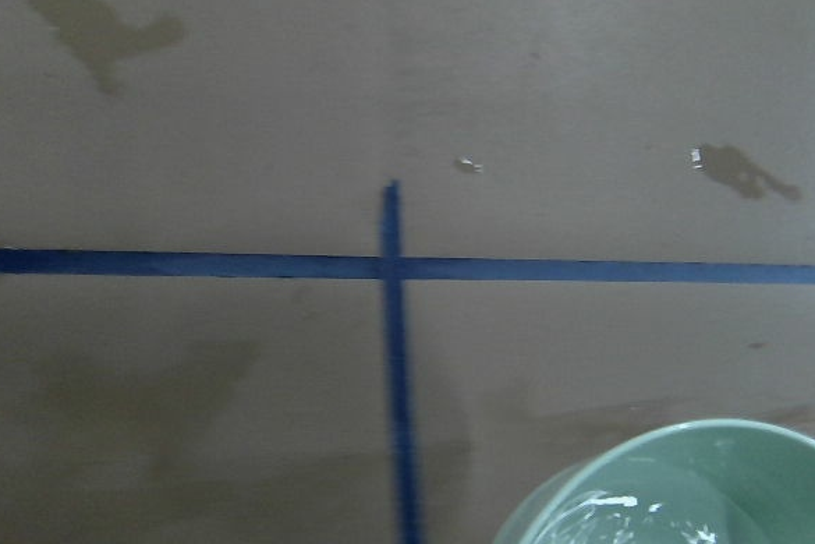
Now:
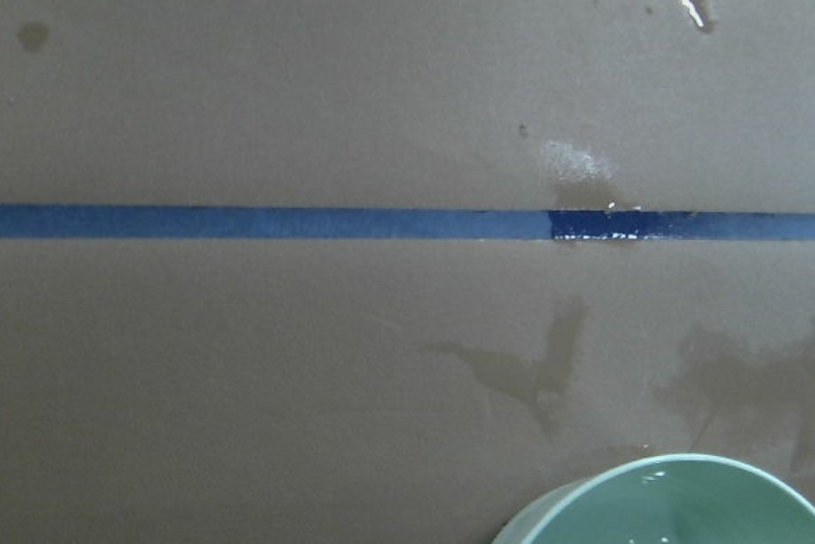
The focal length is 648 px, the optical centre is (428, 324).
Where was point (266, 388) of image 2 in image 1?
out of view
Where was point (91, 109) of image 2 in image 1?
out of view
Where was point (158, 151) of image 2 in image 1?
out of view
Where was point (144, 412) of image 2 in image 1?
out of view
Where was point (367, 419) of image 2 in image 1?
out of view
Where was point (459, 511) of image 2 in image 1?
out of view
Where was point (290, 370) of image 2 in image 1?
out of view
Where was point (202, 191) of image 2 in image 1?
out of view
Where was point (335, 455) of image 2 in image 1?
out of view
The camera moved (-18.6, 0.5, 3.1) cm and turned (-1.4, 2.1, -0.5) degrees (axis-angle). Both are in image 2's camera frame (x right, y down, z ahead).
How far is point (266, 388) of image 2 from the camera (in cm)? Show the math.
Match in image 1: out of view, so can't triangulate
Depth by eye: about 18.9 cm
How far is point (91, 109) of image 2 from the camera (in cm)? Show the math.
Match in image 1: out of view, so can't triangulate
Depth by eye: about 18.6 cm
